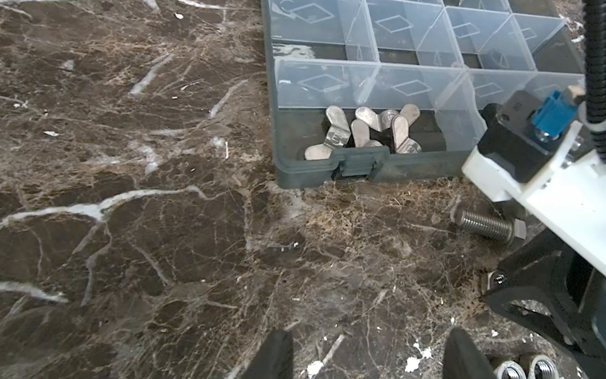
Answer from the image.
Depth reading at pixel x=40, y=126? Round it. 10 inches
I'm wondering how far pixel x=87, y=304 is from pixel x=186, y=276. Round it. 2 inches
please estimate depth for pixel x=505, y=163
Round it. 6 inches
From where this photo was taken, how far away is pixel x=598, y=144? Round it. 5 inches
